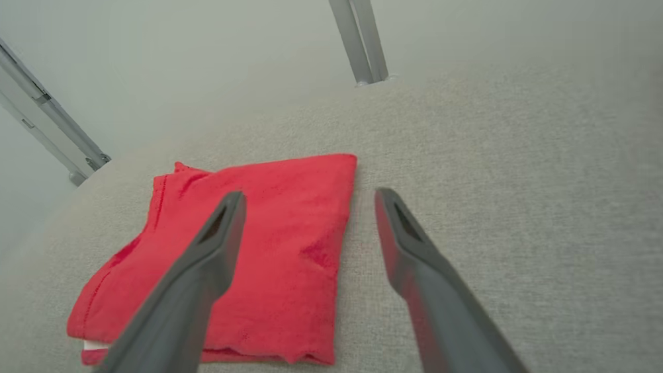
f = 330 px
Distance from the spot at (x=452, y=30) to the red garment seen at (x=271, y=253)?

60.2 cm.

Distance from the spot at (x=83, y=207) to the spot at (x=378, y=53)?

62.3 cm.

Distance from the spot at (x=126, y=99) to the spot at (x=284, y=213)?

95.9 cm.

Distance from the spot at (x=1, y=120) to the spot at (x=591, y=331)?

138.0 cm.

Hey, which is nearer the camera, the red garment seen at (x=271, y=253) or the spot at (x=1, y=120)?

The red garment seen at (x=271, y=253).

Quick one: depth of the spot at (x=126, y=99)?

93.2 cm.

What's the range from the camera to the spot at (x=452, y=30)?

63.0 cm.

